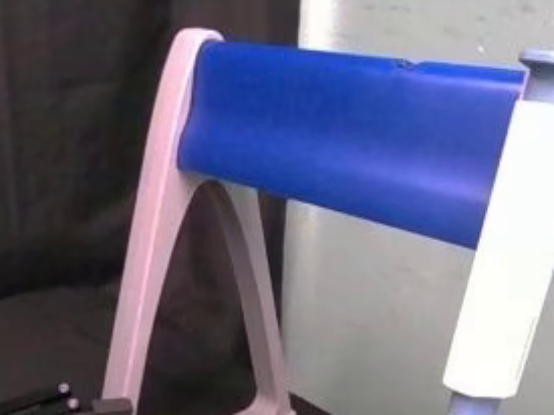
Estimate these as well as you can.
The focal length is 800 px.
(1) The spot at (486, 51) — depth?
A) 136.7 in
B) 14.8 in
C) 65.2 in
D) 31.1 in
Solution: D)
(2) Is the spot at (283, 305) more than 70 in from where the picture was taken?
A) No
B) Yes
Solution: A)
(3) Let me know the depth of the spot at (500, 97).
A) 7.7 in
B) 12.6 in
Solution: B)
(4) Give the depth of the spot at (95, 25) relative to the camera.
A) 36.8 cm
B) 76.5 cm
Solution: B)
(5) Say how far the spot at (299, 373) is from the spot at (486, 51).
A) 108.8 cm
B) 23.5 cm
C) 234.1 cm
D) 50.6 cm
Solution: D)
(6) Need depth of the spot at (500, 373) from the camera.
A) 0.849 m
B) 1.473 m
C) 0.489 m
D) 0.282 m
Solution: D)
